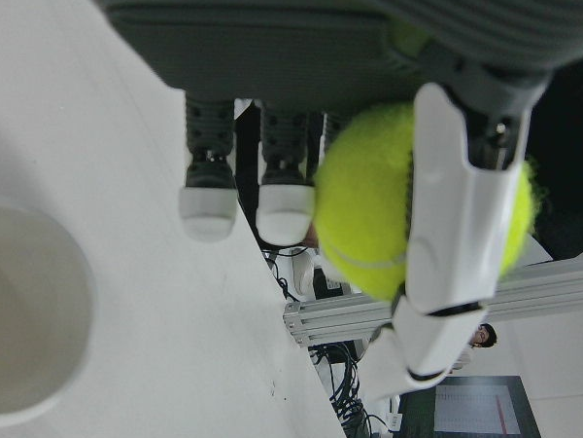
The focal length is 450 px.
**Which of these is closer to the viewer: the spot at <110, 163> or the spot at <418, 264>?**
The spot at <418, 264>

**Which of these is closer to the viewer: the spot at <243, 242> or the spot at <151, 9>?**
The spot at <151, 9>

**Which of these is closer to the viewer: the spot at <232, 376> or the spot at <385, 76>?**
The spot at <385, 76>

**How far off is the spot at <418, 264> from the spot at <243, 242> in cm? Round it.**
Around 51 centimetres

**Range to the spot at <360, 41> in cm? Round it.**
Around 8 centimetres

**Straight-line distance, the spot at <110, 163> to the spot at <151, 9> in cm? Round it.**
Around 34 centimetres

